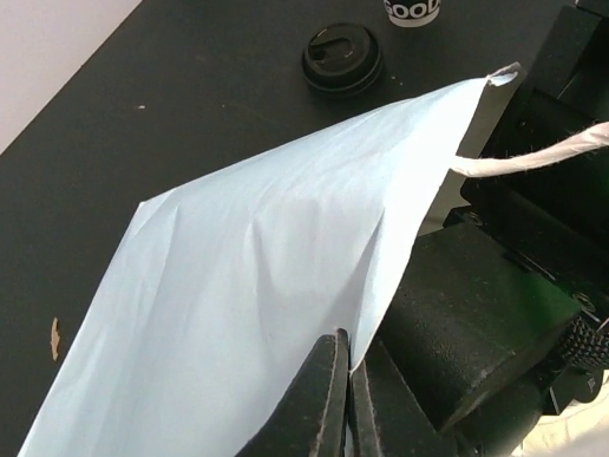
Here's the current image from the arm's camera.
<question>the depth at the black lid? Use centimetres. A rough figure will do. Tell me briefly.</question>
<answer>I'd estimate 48 cm.</answer>
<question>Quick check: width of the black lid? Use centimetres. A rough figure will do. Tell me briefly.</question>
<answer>Somewhere near 8 cm.</answer>
